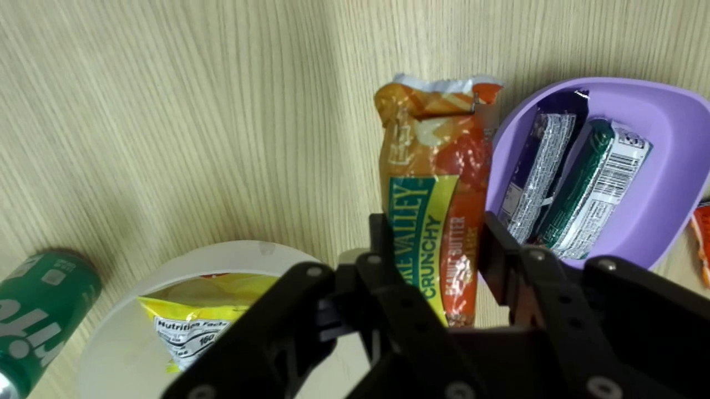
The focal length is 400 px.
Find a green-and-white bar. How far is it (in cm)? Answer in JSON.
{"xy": [601, 189], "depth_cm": 30.5}
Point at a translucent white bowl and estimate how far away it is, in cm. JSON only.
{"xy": [238, 249], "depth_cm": 25.9}
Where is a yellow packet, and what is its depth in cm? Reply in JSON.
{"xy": [191, 318], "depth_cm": 24.2}
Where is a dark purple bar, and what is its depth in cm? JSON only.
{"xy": [541, 165], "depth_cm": 29.0}
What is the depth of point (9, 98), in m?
0.26
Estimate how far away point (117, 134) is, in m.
0.27
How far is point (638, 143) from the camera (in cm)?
29.5
